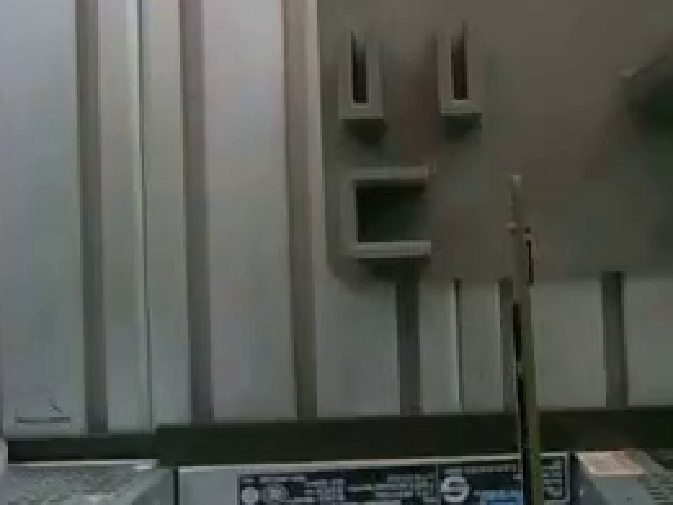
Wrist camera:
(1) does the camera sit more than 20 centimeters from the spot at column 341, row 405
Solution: yes
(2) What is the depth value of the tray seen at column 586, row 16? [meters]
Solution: 0.381 meters
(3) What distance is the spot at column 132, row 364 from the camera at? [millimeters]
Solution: 403 millimeters
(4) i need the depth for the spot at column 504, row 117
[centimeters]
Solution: 38.4 centimeters
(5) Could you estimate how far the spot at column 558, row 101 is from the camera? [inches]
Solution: 15.0 inches
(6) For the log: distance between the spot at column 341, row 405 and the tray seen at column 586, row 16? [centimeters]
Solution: 17.6 centimeters
